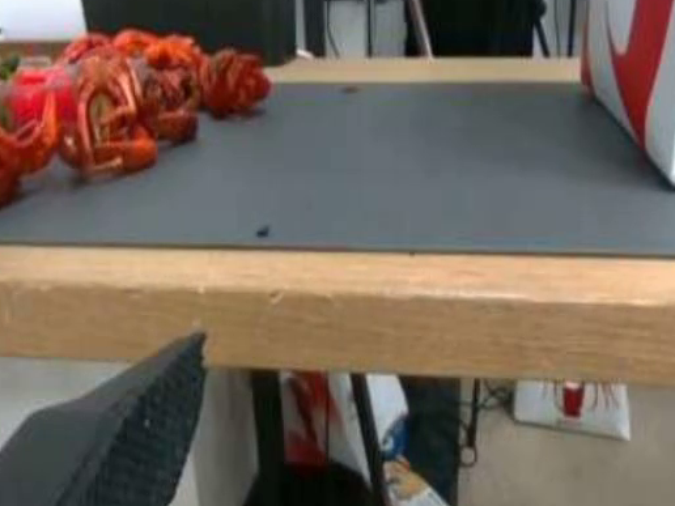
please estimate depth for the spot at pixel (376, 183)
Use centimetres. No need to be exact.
Around 29 cm.

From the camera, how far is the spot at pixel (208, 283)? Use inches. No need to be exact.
I'd estimate 8 in.

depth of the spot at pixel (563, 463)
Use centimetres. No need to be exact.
About 140 cm from the camera.

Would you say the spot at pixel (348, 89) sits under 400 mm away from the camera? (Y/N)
N

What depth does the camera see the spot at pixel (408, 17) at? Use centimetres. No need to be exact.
Around 248 cm.

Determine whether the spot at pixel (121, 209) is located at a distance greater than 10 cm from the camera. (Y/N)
Y

